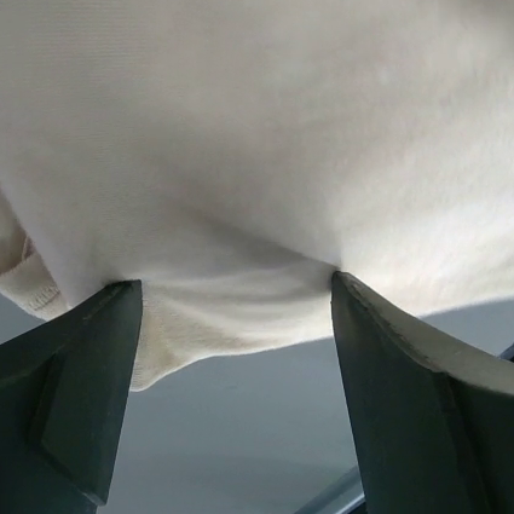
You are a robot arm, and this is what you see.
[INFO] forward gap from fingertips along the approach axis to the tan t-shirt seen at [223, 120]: 6mm
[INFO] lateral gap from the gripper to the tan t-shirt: left: 3mm
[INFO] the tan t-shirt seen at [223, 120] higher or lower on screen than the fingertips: higher
